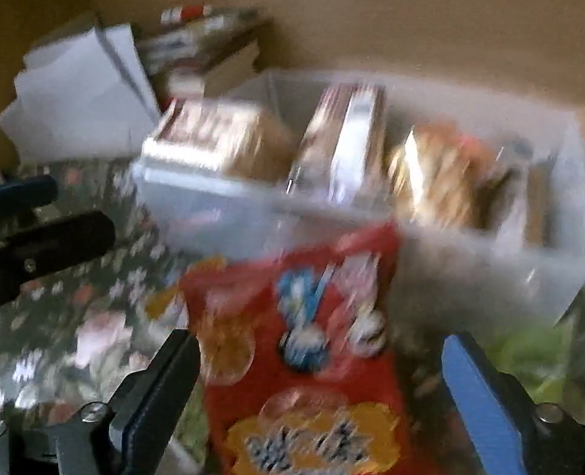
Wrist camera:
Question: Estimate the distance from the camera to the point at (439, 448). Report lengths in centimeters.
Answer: Roughly 13.2 centimetres.

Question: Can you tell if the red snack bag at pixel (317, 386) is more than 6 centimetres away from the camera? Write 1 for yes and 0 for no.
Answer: 1

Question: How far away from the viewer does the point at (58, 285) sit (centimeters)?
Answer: Roughly 25.0 centimetres.

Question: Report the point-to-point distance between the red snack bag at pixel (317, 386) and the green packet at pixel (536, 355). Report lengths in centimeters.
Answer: Roughly 8.6 centimetres.

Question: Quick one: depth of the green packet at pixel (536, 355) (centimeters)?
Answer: Roughly 11.8 centimetres.

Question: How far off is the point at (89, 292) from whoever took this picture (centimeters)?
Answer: Roughly 24.6 centimetres.

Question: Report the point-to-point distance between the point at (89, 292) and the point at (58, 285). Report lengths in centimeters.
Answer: Roughly 3.3 centimetres.

